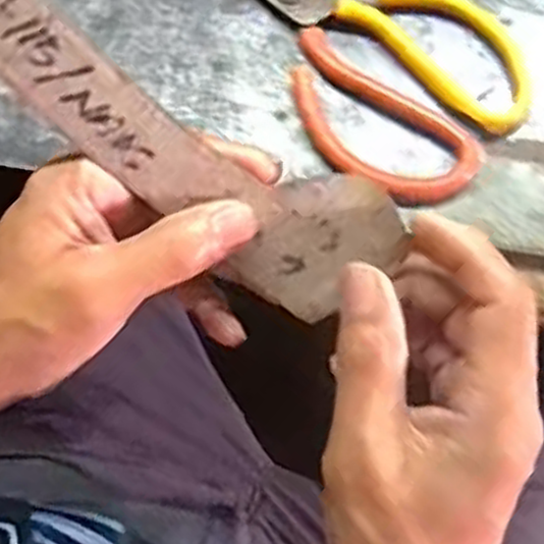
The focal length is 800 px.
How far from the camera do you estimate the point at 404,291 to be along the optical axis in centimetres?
30.0

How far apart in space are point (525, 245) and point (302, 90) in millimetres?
120

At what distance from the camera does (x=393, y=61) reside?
372 millimetres

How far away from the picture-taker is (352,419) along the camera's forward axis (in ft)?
0.87

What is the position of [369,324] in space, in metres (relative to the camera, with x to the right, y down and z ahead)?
(0.032, 0.016, 0.267)

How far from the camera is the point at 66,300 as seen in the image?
0.849 ft

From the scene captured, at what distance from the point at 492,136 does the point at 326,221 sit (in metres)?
0.12

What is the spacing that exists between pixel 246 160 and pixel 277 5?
5.14 inches

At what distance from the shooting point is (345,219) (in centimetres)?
28.6

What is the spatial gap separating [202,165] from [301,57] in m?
0.12

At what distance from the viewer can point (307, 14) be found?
36.9 cm

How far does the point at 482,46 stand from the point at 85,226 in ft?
0.69

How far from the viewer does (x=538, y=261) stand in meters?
0.35

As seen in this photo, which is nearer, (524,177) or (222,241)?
(222,241)

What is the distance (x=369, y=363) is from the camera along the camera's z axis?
0.27 m

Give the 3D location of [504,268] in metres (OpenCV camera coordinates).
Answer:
(0.077, -0.002, 0.271)

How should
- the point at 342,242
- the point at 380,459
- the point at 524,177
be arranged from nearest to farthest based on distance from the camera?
the point at 380,459 < the point at 342,242 < the point at 524,177

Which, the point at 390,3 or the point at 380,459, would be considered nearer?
the point at 380,459

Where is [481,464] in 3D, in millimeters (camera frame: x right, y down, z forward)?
(64, 58, 257)

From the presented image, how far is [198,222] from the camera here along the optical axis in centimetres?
27.5

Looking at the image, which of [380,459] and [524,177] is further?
[524,177]

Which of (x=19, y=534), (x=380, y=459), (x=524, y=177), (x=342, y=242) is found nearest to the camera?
(x=380, y=459)

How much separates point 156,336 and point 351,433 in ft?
1.10
